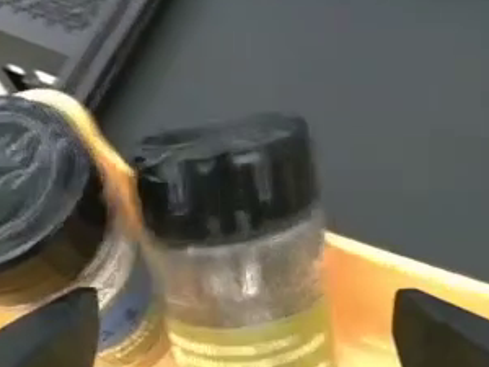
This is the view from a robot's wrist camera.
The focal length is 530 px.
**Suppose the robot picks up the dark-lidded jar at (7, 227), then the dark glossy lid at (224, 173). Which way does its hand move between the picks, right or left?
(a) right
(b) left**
a

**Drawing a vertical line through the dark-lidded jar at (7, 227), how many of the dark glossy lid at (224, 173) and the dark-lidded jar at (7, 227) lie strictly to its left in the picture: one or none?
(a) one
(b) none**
b

